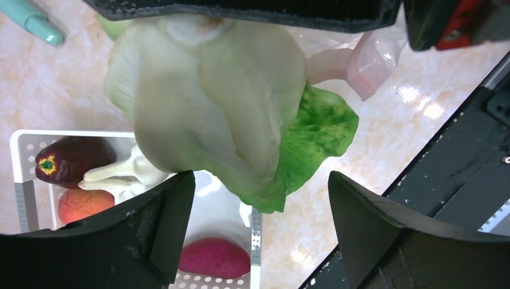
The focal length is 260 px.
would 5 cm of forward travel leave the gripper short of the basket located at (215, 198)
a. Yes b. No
a

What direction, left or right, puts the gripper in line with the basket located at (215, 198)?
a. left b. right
a

